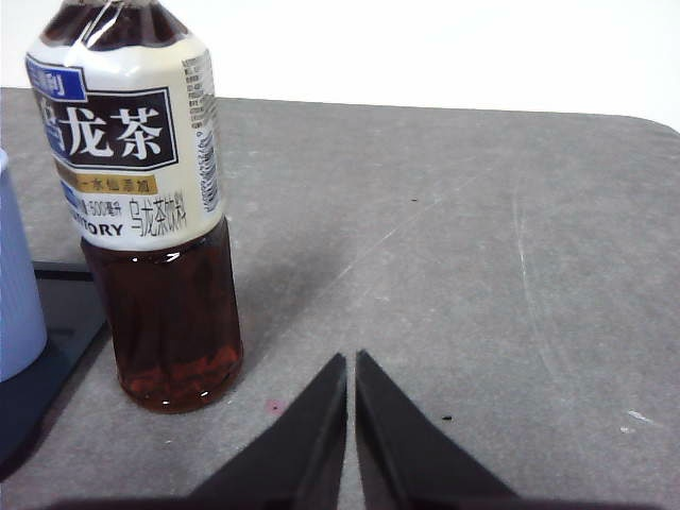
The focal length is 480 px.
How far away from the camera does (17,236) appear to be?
0.764 feet

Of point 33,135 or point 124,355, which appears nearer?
point 124,355

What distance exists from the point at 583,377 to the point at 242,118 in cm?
49.3

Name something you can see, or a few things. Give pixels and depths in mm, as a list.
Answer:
- dark oolong-tea plastic bottle [150, 213]: 181 mm
- ribbed blue plastic cup [16, 287]: 238 mm

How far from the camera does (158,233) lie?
0.613 feet

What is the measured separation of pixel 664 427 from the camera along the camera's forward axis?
25.2 centimetres

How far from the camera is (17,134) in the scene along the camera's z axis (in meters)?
0.531

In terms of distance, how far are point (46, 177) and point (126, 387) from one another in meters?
0.301

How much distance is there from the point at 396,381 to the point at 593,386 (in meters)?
0.112

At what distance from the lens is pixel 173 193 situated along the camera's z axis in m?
0.182

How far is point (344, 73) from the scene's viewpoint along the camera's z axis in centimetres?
65.3

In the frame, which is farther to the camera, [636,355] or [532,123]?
[532,123]

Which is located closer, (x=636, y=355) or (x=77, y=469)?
(x=77, y=469)

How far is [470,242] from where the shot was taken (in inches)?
15.45

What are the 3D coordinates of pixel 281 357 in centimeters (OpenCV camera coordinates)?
(-3.9, 6.1, 27.9)

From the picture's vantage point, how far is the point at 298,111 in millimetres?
647

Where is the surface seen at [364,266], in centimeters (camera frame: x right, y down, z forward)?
(1.2, 1.0, 35.8)

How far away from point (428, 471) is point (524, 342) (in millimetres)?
249
